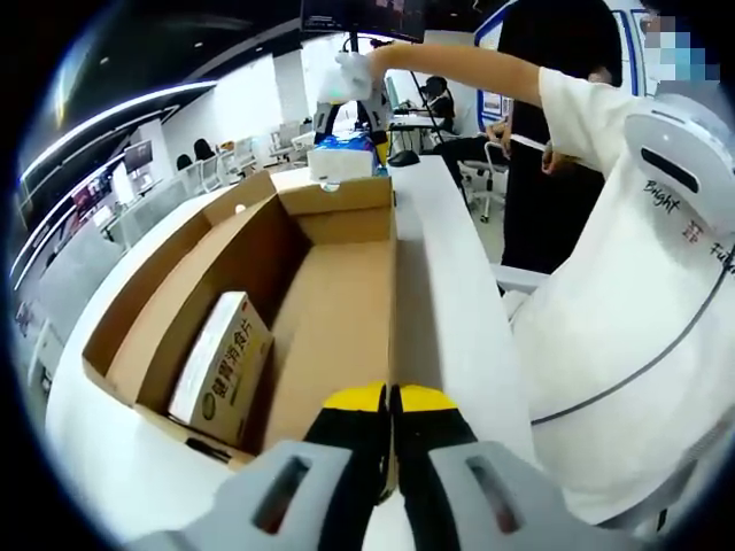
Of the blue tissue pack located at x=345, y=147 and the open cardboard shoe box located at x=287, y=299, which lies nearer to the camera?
open cardboard shoe box

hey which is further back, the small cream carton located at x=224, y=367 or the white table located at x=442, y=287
white table

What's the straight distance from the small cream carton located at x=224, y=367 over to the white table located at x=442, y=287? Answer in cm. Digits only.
22.4

